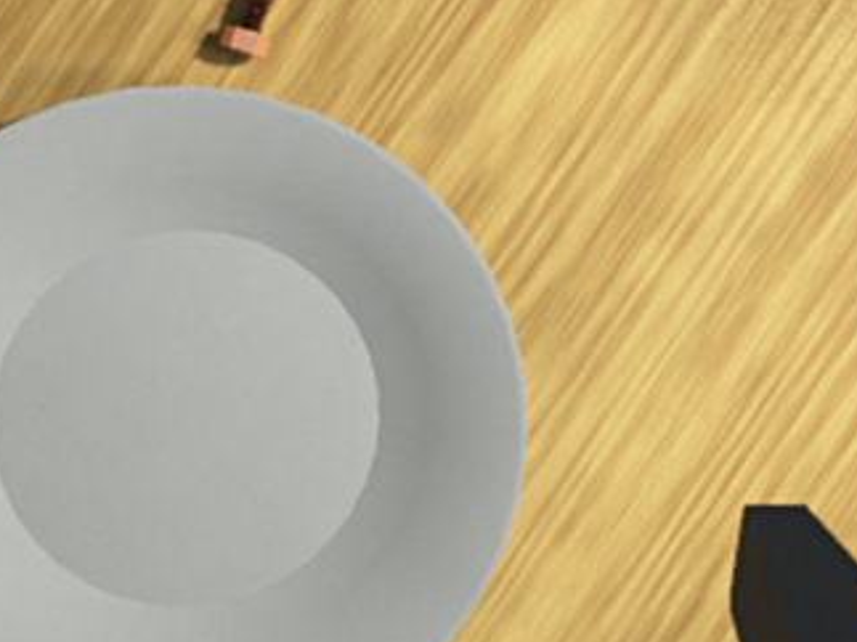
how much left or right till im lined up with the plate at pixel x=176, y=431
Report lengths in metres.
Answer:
left: 0.08 metres
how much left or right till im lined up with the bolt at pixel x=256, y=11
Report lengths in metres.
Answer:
left: 0.05 metres
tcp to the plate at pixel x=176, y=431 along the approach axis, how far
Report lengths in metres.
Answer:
approx. 0.22 metres
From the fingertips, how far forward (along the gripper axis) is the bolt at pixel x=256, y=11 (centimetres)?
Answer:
approx. 28 centimetres
